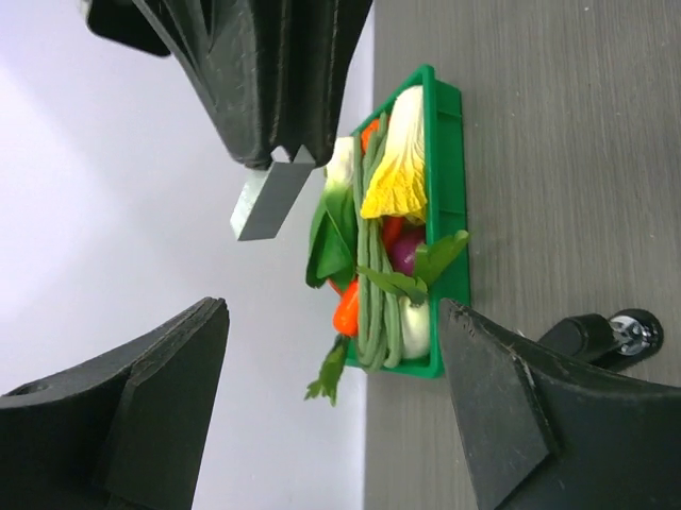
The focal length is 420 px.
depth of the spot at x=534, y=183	40.9 cm.
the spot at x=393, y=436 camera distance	59.5 cm.
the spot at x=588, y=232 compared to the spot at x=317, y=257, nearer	The spot at x=588, y=232.
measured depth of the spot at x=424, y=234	48.9 cm.
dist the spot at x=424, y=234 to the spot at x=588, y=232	17.9 cm.
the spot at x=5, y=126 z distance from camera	54.9 cm.
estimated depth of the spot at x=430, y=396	52.6 cm.
